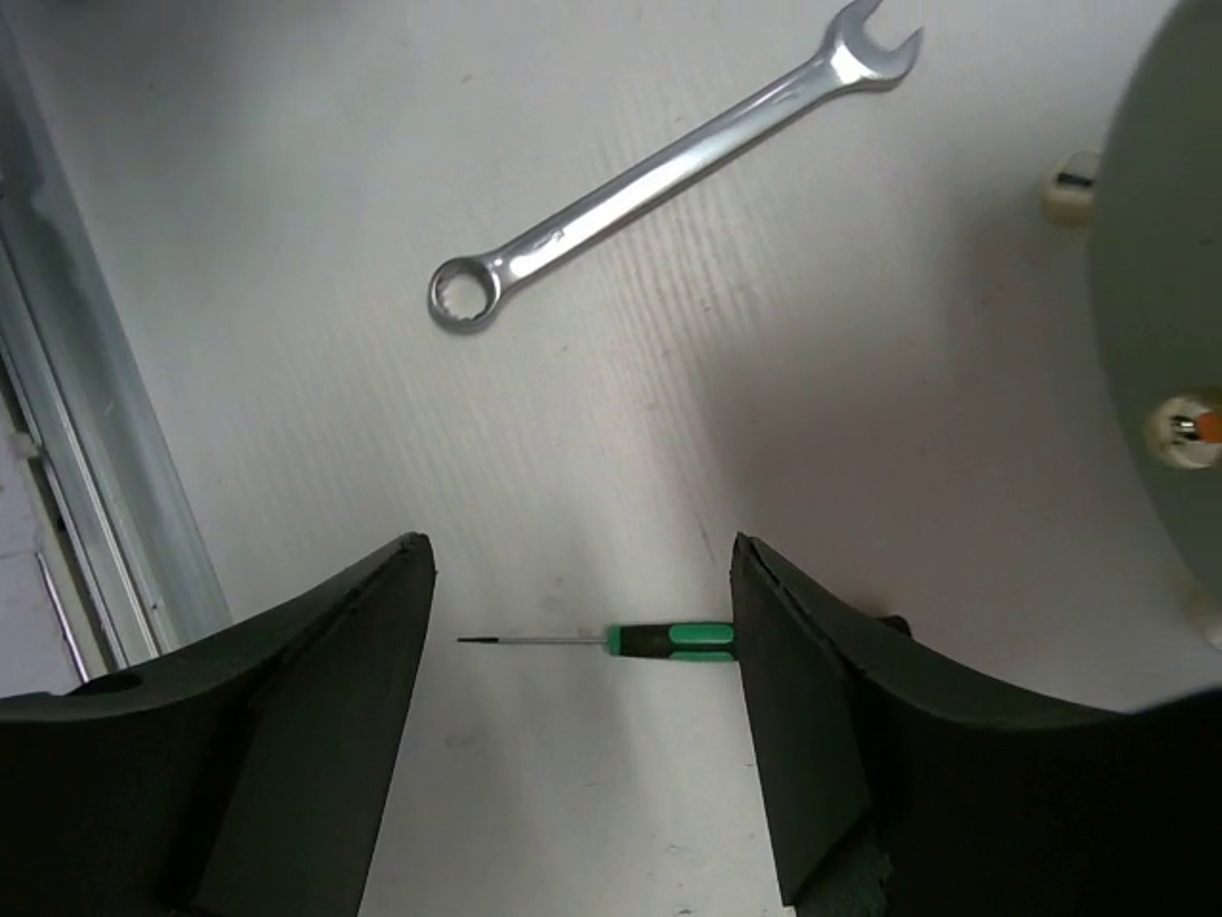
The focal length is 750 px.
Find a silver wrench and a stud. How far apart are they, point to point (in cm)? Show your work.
Silver wrench: pixel (669, 163), depth ≈ 24.9 cm
Stud: pixel (1184, 432), depth ≈ 19.9 cm
Offset in the image plane ≈ 16.4 cm
Depth offset = 24.9 − 19.9 = 5.0 cm
Straight-line distance = √(offset in the image plane² + depth offset²) = √(16.4² + 5.0²) = 17.1 cm
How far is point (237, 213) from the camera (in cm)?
24.3
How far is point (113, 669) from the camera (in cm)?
23.9
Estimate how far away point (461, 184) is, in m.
0.25
